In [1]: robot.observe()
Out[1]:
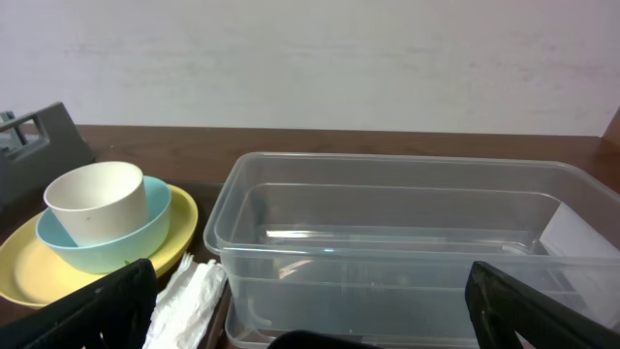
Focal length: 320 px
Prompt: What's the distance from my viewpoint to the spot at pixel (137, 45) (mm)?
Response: Around 548mm

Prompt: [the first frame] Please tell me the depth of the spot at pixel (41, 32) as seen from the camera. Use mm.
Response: Around 545mm

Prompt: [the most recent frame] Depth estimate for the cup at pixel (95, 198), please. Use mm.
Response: Around 323mm

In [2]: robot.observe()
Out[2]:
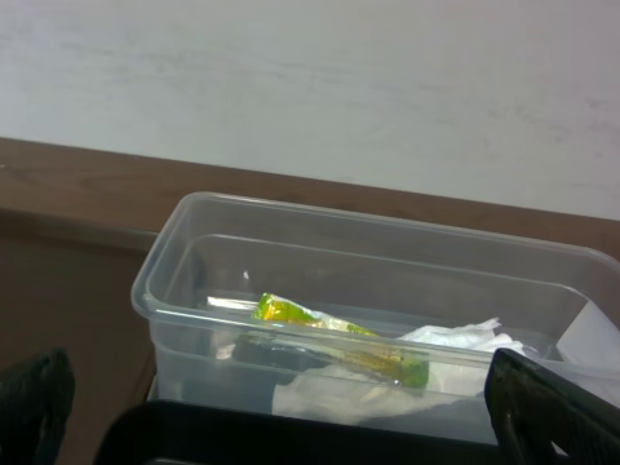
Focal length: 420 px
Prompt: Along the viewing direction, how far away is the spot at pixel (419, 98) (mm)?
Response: Around 574mm

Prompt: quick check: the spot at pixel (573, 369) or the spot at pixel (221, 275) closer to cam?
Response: The spot at pixel (573, 369)

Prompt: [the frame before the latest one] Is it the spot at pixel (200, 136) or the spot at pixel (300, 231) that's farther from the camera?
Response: The spot at pixel (200, 136)

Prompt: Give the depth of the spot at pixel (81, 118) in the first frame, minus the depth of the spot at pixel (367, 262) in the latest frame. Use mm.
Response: 298mm

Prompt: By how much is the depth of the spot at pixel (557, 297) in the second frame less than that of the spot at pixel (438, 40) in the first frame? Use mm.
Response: 180mm

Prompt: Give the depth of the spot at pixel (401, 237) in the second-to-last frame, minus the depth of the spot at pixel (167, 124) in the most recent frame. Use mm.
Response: -226mm

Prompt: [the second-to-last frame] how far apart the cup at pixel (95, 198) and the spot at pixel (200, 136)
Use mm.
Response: Around 280mm

